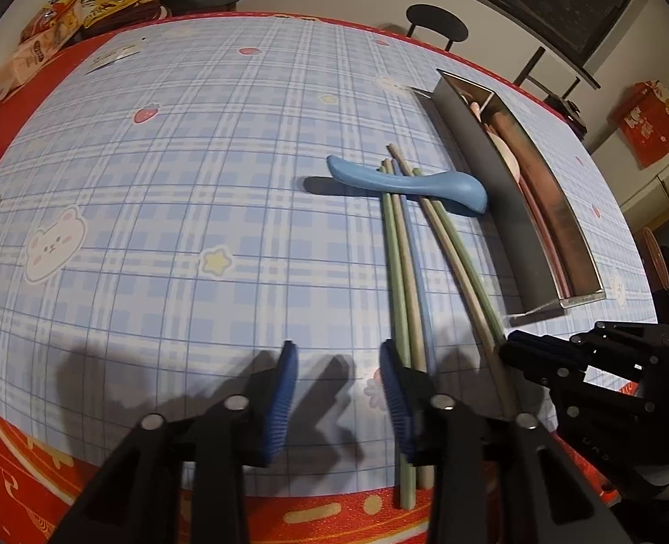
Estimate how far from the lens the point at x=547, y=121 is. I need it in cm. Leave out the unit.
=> 42.0
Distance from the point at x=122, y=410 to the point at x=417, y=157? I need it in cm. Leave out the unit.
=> 27.8
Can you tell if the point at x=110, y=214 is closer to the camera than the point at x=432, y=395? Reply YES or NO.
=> NO
